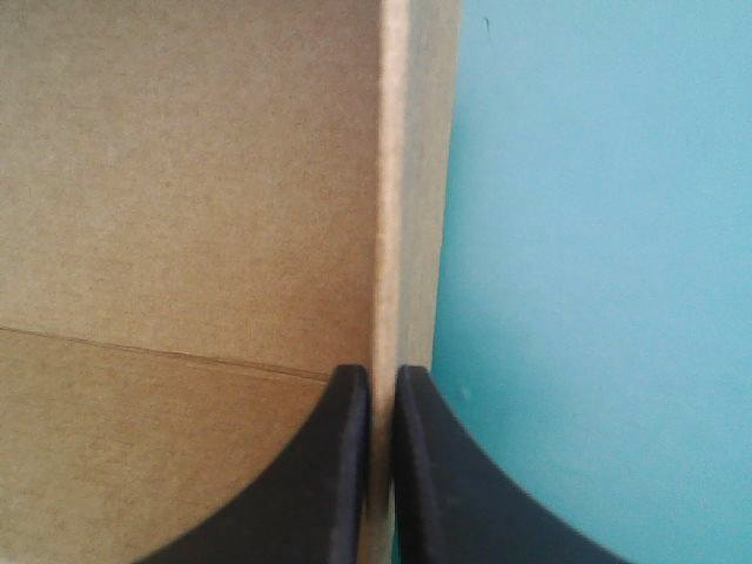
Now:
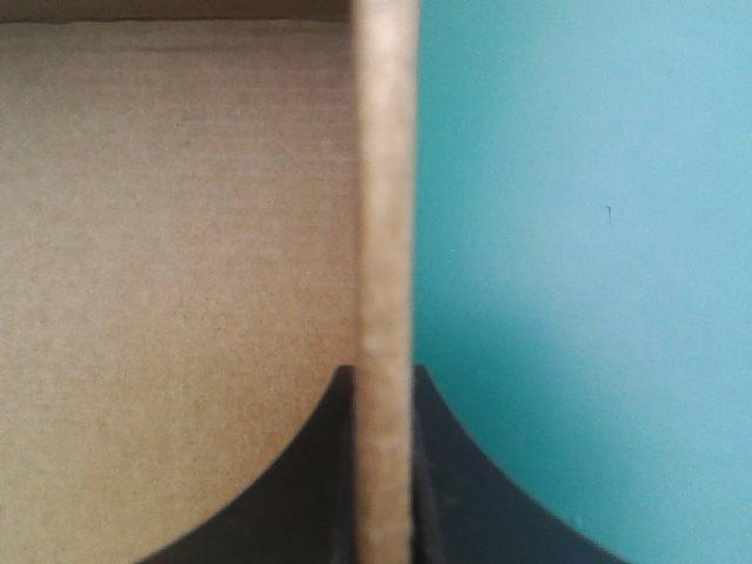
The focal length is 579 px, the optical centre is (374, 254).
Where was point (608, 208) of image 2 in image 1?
[484, 18]
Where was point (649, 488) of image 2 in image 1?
[546, 349]
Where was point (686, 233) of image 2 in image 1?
[577, 41]
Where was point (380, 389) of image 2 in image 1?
moved
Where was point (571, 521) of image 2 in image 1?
[459, 400]
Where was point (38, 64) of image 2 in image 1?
out of view
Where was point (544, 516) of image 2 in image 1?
on the gripper
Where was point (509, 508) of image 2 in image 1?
on the gripper
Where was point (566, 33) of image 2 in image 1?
out of view
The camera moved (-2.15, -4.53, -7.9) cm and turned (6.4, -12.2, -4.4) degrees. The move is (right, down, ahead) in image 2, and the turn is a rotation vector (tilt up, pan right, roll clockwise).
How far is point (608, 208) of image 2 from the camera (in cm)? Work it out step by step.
In image 1: (484, 18)
Lens distortion: small
Without the rotation = (484, 18) rotated by (-6.4, 12.2, 4.4) degrees = (629, 91)
Shift in y = 91 - 208 = -117 px
Pixels from centre = 91 - 254 = -163 px
Depth = (focal length * move down - pixels from centre * move ahead) / shift = (579 * (-4.53) - (-163) * (-7.9)) / (-117) = (-2622.87 - 1287.7) / (-117) = -3910.57 / (-117) = 33.4 cm
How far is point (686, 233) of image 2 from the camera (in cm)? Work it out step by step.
In image 1: (577, 41)
Lens distortion: small
Without the rotation = (577, 41) rotated by (-6.4, 12.2, 4.4) degrees = (734, 115)
Shift in y = 115 - 233 = -118 px
Pixels from centre = 115 - 254 = -139 px
Depth = (focal length * move down - pixels from centre * move ahead) / shift = (579 * (-4.53) - (-139) * (-7.9)) / (-118) = (-2622.87 - 1098.1) / (-118) = -3720.97 / (-118) = 31.5 cm
